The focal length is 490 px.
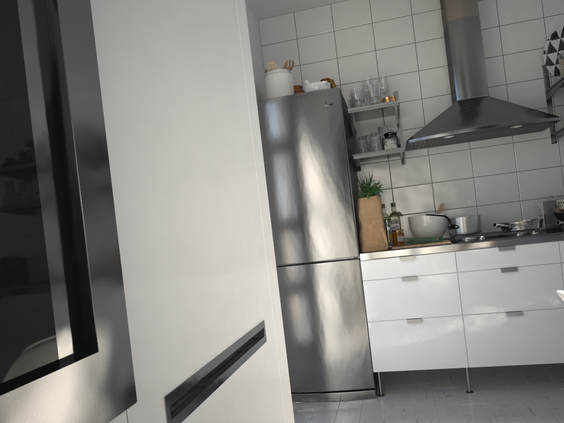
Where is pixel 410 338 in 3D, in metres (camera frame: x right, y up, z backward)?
(0.72, -0.61, -2.74)

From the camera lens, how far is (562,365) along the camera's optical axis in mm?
2983

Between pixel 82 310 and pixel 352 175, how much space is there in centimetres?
267

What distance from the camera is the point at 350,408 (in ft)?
8.82

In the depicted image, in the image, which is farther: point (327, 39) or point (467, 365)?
point (327, 39)

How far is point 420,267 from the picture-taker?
2.72m

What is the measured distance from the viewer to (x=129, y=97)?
0.58 metres

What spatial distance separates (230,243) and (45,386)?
511mm

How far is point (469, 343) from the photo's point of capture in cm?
268

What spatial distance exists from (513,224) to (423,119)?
38.8 inches

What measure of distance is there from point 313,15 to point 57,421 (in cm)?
355

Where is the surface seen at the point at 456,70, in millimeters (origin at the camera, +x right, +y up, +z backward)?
(1100, 1008, -3080)

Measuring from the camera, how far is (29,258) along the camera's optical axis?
1.29 ft

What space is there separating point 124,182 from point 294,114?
239 centimetres

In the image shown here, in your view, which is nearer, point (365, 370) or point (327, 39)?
point (365, 370)

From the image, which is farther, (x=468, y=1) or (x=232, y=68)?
(x=468, y=1)

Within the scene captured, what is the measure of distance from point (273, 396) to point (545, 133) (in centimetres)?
292

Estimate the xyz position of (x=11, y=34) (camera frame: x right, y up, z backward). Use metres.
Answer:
(-0.22, 0.16, -0.40)

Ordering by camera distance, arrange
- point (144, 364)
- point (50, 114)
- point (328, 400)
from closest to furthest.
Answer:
point (50, 114) → point (144, 364) → point (328, 400)

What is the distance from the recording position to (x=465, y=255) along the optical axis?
2.67 meters

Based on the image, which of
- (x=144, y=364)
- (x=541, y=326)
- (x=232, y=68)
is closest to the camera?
(x=144, y=364)

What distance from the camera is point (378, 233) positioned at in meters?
2.85

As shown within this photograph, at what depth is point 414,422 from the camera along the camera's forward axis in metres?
2.41
